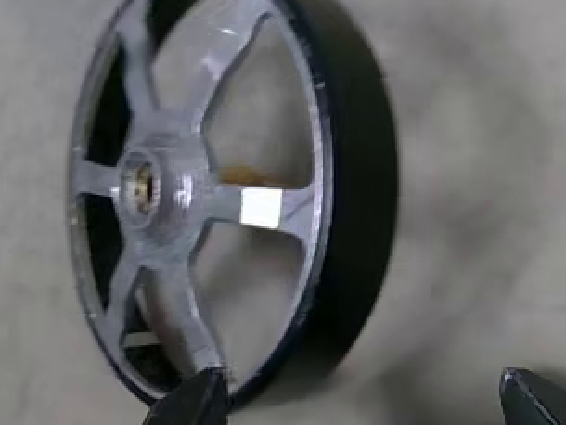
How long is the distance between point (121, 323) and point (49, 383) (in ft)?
0.213

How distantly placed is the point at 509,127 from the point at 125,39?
0.222 ft

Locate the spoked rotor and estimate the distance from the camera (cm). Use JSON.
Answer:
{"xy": [201, 203], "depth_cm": 11.9}

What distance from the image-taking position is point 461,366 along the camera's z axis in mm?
111

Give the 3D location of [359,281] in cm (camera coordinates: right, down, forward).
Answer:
(1.1, 0.9, 10.1)

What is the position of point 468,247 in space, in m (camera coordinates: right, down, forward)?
(0.029, 0.006, 0.116)

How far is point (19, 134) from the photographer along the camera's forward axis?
22.8cm

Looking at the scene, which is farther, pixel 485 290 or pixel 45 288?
pixel 45 288

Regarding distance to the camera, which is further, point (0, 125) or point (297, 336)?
point (0, 125)

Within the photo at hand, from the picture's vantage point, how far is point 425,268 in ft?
0.392

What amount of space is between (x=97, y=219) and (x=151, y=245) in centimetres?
2.1

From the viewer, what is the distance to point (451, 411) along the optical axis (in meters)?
0.110

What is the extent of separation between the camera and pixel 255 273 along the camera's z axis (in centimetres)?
13.9

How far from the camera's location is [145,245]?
0.127 meters

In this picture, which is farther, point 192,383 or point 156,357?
point 156,357

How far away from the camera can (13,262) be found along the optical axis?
0.691 ft

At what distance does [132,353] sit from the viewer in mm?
130
